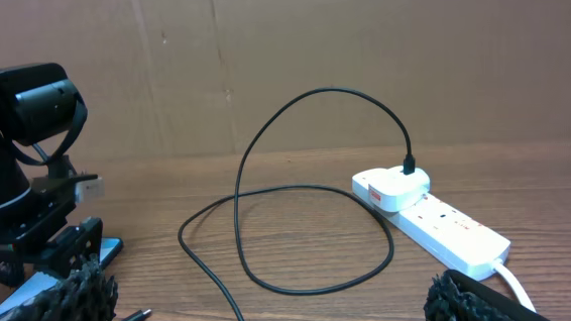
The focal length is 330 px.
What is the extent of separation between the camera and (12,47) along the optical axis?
0.612 metres

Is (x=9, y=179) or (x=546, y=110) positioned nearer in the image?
(x=9, y=179)

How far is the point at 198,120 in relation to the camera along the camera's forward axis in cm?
63.8

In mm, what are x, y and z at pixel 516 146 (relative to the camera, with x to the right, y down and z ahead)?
(395, -23, 563)

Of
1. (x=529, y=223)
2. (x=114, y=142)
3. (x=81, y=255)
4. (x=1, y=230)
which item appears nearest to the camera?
(x=1, y=230)

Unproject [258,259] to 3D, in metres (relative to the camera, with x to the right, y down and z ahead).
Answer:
(-0.030, 0.113, 0.370)

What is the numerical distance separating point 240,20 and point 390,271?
45.6cm

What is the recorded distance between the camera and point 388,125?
23.99 inches

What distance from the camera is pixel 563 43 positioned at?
1.733 feet

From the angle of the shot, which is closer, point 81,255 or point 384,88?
point 81,255

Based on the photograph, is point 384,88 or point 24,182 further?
point 384,88

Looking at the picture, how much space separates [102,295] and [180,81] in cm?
57.5

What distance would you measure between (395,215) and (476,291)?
322mm

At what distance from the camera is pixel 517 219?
392 millimetres

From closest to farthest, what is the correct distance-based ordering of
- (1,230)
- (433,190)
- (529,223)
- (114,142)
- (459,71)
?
(1,230) → (529,223) → (433,190) → (459,71) → (114,142)

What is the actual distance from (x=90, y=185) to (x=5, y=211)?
99 millimetres

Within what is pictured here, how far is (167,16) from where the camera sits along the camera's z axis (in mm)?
566

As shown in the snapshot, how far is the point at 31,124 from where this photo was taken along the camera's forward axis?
276 mm

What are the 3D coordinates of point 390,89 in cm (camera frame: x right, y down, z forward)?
(18.6, -12.6, 58.2)

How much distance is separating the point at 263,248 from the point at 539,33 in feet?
1.787

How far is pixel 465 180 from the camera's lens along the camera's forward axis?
48.3 centimetres

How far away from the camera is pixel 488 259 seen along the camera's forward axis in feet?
1.000

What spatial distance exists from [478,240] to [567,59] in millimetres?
417
